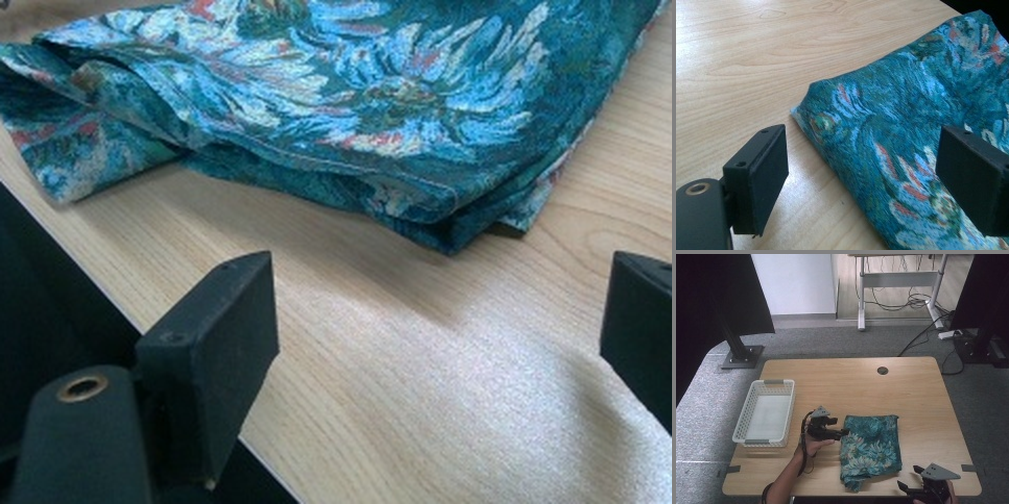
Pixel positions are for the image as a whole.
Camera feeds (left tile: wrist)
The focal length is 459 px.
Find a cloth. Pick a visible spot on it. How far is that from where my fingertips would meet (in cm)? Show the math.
Where the fingertips would meet: pixel (435, 287), depth ≈ 11.2 cm
Cloth: pixel (375, 95), depth ≈ 16.9 cm
Ahead = object depth − fingertip depth = 16.9 − 11.2 = 5.7 cm
Right of the fingertips ≈ -1.7 cm
Down from the fingertips ≈ -6.7 cm
Distance = √(ahead² + right² + down²) = √(5.7² + (-1.7)² + (-6.7)²) = 9.0 cm
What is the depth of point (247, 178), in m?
0.165
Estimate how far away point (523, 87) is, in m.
0.153
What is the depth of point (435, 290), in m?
0.132
